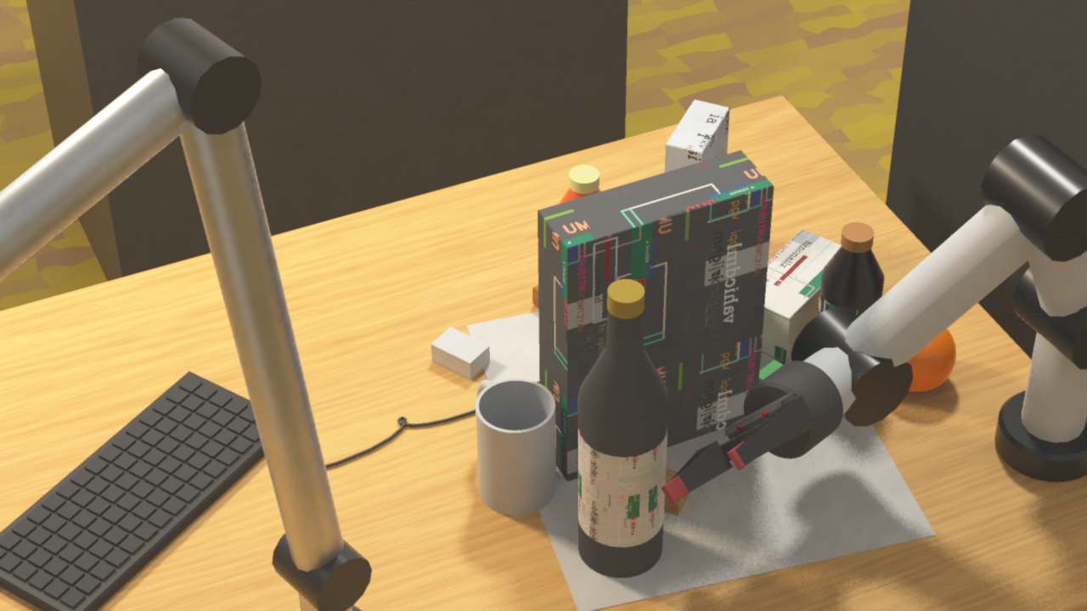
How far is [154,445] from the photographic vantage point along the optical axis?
6.600ft

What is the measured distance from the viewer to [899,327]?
1.861 m

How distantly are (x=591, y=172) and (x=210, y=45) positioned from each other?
0.778m

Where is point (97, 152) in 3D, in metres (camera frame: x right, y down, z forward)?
(-0.283, -0.097, 1.359)

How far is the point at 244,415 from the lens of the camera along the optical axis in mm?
2039

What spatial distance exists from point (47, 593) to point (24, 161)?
82.75 inches

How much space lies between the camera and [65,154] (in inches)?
53.52

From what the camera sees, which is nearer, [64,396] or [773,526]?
[773,526]

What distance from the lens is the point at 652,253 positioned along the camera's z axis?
1857 millimetres

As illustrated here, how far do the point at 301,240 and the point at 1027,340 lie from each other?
0.836 meters

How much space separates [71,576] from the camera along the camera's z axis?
188.4 cm

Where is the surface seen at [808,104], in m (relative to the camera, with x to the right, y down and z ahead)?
(0.490, -0.372, 3.964)

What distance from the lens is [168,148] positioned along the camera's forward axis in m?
3.290

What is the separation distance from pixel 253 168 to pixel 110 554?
578mm

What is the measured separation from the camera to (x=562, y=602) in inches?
73.96

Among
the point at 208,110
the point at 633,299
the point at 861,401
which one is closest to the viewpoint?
the point at 208,110

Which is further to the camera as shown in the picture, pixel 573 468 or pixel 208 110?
pixel 573 468

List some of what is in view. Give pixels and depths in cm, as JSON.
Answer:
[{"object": "block", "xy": [460, 353], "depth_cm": 209.5}, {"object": "bottle", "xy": [622, 446], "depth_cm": 179.4}]
